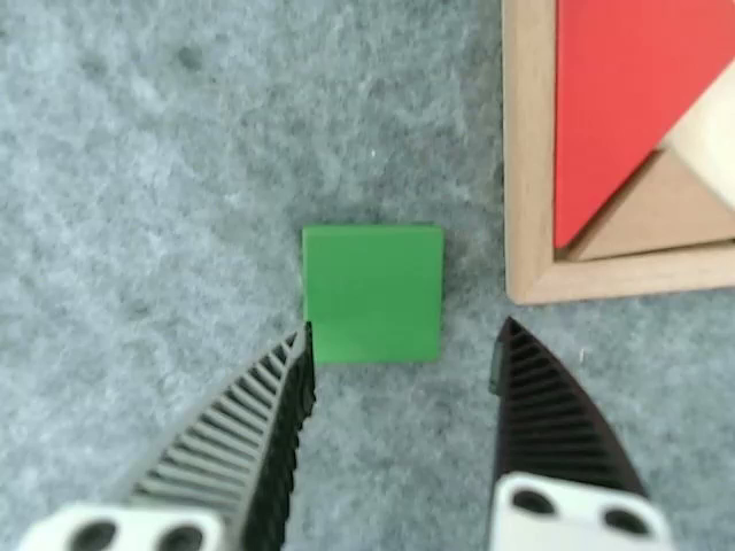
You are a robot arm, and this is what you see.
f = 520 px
**Question:** Would the green square seen at (373,294) make it through a 8 centimeters-wide passage? Answer yes or no.
**Answer:** yes

